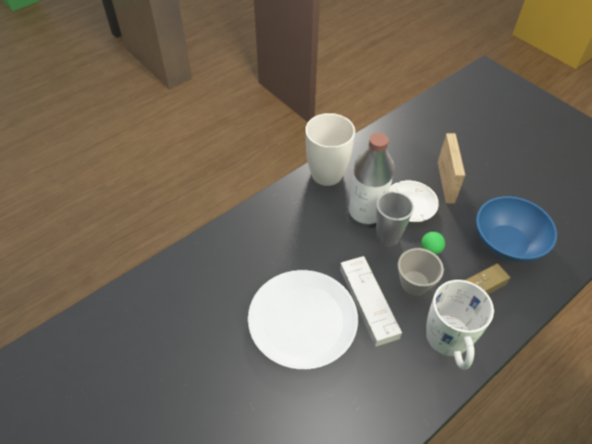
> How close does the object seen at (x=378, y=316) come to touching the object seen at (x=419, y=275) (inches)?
about 1.5 inches
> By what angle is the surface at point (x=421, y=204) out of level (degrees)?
about 0°
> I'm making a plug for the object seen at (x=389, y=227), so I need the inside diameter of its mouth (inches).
about 2.2 inches
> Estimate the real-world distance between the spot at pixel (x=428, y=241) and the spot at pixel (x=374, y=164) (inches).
about 6.8 inches
